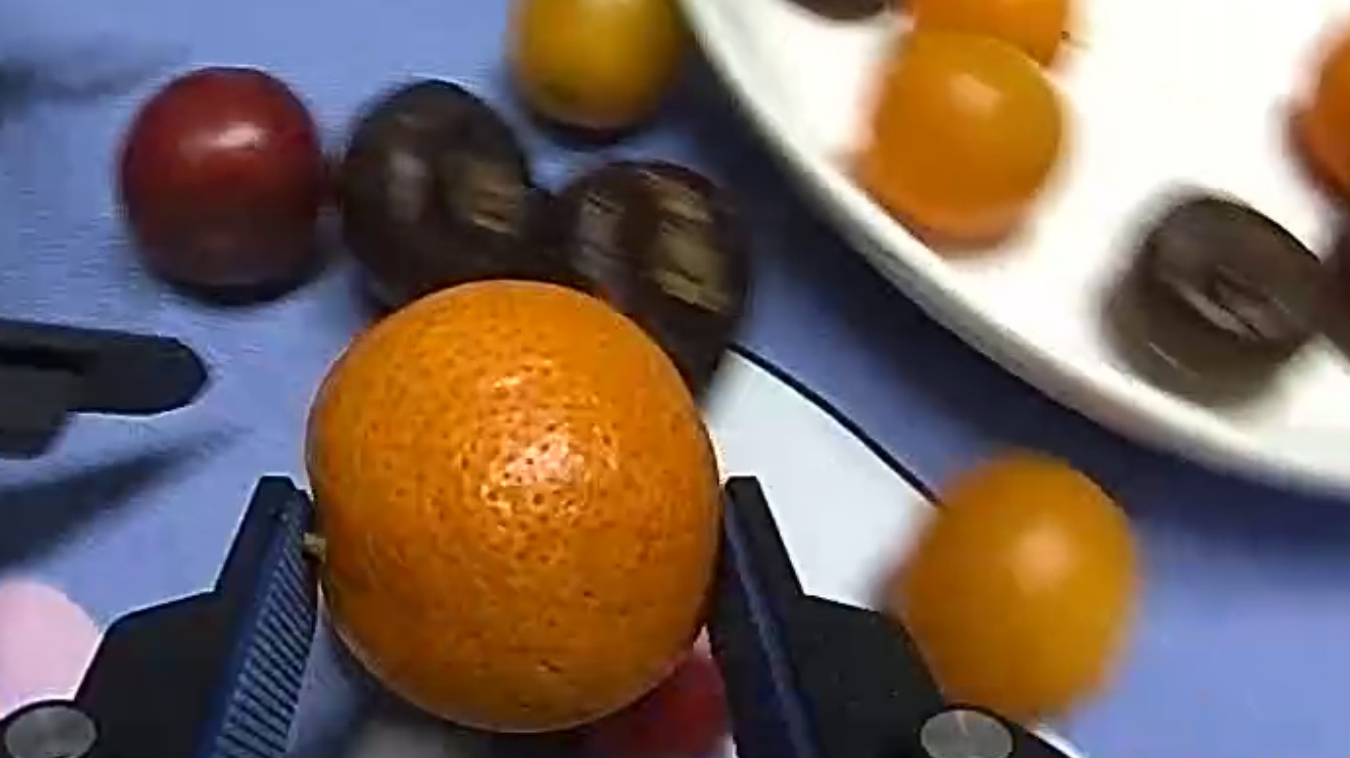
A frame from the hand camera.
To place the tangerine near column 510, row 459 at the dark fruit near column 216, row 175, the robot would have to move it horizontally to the left in the image.
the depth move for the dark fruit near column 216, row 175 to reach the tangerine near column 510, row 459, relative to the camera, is closer
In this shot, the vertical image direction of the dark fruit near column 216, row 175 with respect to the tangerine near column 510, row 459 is up.
